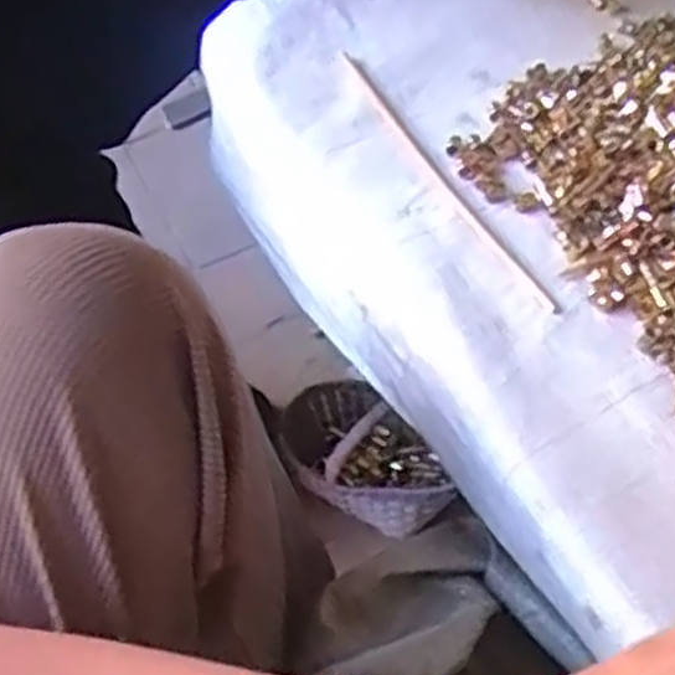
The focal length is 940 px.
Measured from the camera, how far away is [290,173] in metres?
0.55

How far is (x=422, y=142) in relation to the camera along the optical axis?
52.8 cm

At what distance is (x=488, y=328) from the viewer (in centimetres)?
44.9

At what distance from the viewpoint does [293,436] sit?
2.873ft

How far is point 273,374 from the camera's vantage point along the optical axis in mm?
956

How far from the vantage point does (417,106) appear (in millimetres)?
552

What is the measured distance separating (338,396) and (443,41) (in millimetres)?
367

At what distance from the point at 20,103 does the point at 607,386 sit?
0.56 metres

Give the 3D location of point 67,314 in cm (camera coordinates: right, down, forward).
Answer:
(-9.7, -0.8, 33.9)

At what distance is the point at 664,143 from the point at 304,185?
19.5 cm

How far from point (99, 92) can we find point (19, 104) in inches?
2.65

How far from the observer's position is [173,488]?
13.69 inches

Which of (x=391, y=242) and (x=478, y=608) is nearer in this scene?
(x=478, y=608)

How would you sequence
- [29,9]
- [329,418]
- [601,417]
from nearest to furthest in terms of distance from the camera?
1. [601,417]
2. [29,9]
3. [329,418]

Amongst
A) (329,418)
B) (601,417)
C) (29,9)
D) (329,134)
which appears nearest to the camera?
(601,417)

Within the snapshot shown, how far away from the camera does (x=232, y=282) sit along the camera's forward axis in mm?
1031

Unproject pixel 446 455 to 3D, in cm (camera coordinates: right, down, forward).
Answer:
(5.2, 5.7, 45.3)

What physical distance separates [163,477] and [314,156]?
24.8 centimetres

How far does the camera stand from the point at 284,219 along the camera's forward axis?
1.829ft

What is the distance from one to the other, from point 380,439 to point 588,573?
493mm

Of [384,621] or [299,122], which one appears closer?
[384,621]

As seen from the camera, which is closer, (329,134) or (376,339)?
(376,339)

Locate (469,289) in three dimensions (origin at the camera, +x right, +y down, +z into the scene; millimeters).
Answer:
(65, -24, 464)
